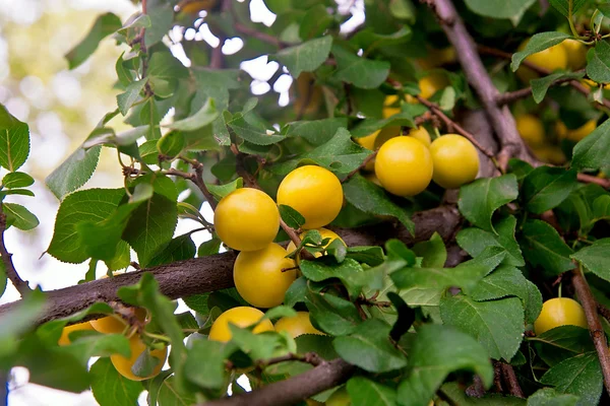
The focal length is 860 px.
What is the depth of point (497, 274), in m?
0.396
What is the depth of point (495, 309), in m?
0.375
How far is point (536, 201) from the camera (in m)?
0.456
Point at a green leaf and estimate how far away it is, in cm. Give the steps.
Pixel: (449, 274)
Opposite edges: (394, 283), (501, 261)
Size in pixels = √((501 − 394)² + (283 − 261)²) = 109 px
Real size ≈ 4.2 cm
Distance from the camera = focal length × real size ÷ size in pixels = 860 × 4.2 ÷ 109 = 33.1 cm
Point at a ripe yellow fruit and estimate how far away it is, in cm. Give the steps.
Pixel: (246, 219)
Opposite edges: (214, 217), (279, 221)
Size in pixels = √((279 − 214)² + (221 − 217)²) = 65 px
Real size ≈ 2.8 cm
Distance from the camera = focal length × real size ÷ size in pixels = 860 × 2.8 ÷ 65 = 37.0 cm
